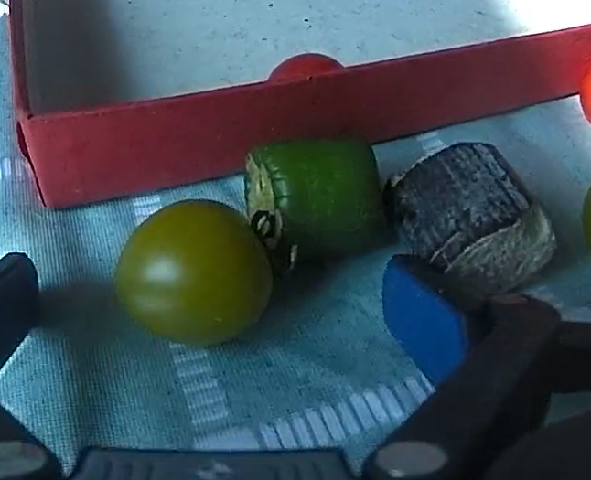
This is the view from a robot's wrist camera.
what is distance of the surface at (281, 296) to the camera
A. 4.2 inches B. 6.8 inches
B
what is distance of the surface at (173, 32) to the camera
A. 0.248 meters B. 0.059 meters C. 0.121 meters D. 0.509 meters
A
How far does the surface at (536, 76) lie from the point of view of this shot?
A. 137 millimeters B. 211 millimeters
B
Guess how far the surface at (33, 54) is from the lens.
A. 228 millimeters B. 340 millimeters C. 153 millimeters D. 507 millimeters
A
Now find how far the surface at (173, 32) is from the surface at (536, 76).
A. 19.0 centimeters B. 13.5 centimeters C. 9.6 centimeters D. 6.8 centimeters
B
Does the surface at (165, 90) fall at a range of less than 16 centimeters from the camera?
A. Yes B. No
B
